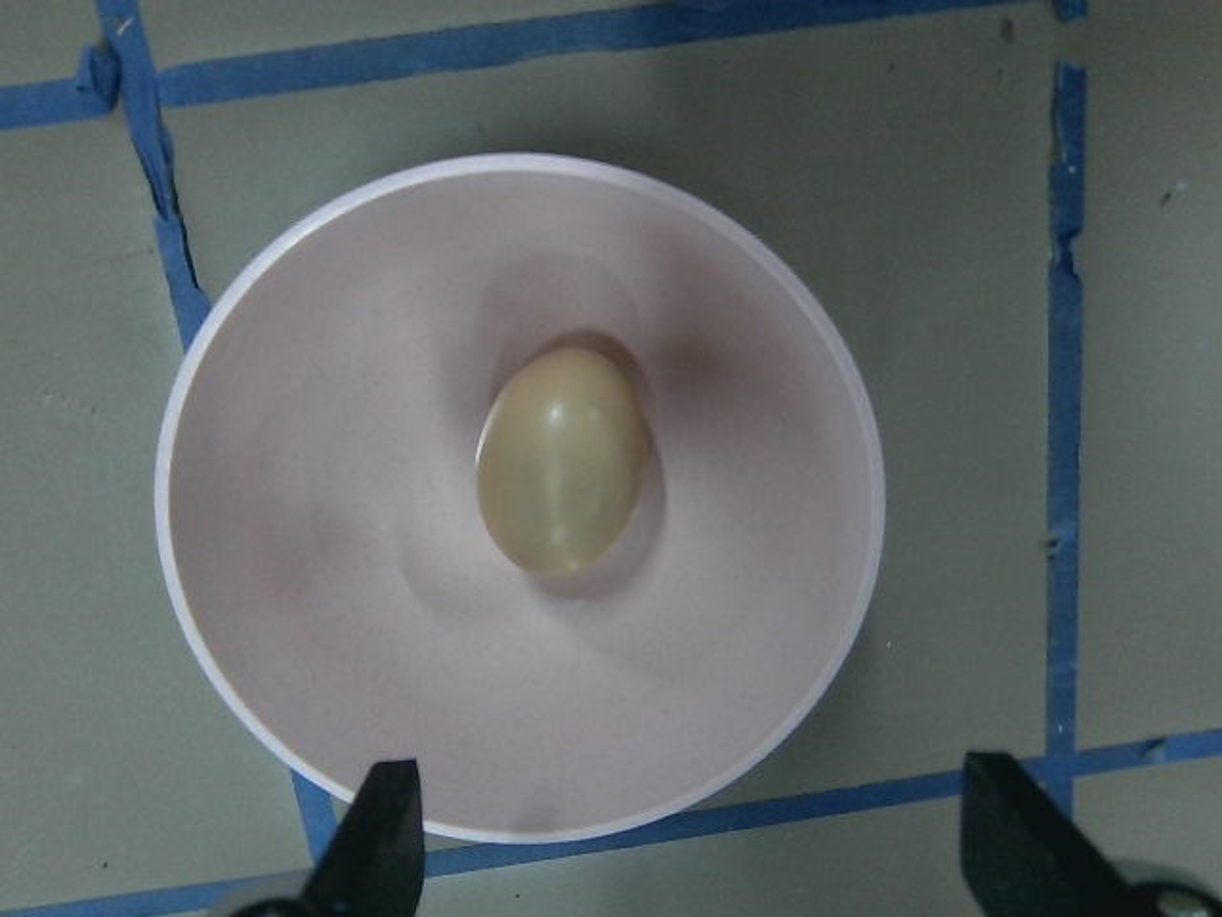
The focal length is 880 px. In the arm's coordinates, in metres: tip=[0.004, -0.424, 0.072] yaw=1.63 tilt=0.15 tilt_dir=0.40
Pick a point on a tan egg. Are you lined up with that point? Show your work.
Tan egg: pixel (562, 457)
Spot straight below the gripper: (649, 614)
Error right in the picture ≈ -0.021 m
Error up in the picture ≈ 0.047 m
Picture right, in the arm's axes = (cos(yaw), sin(yaw)) = (cos(1.63), sin(1.63)) = (-0.059, 0.998)
Picture up, in the arm's axes = (-sin(yaw), cos(yaw)) = (-0.998, -0.059)
Move = error right × picture right + error up × picture up = -0.021 × (-0.059, 0.998) + 0.047 × (-0.998, -0.059) = (-0.046, -0.024) m
Target = tip + move = (0.004, -0.424) + (-0.046, -0.024) = (-0.042, -0.448) m
Length of the move = √((-0.046)² + (-0.024)²) = 0.052 m
Lined up (within 0.02 m)? 0.052 ≥ 0.02, so no
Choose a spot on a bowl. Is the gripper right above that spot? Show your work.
Bowl: pixel (354, 612)
Spot straight below the gripper: (649, 614)
Error right in the picture ≈ -0.074 m
Error up in the picture ≈ 0.006 m
Picture right, in the arm's axes = (cos(yaw), sin(yaw)) = (cos(1.63), sin(1.63)) = (-0.059, 0.998)
Picture up, in the arm's axes = (-sin(yaw), cos(yaw)) = (-0.998, -0.059)
Move = error right × picture right + error up × picture up = -0.074 × (-0.059, 0.998) + 0.006 × (-0.998, -0.059) = (-0.002, -0.074) m
Target = tip + move = (0.004, -0.424) + (-0.002, -0.074) = (0.002, -0.498) m
Length of the move = √((-0.002)² + (-0.074)²) = 0.074 m
Lined up (within 0.02 m)? 0.074 ≥ 0.02, so no
